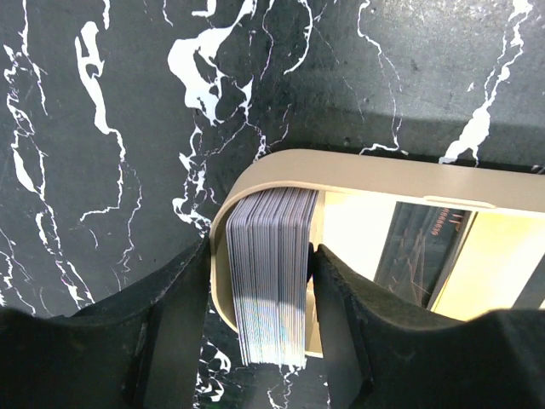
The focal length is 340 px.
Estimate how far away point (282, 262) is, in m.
0.128
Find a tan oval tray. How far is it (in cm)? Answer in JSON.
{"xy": [473, 189], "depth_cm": 12.3}
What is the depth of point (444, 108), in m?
0.143
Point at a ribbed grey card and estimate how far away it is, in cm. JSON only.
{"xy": [267, 229], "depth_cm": 12.2}
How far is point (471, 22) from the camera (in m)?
0.125
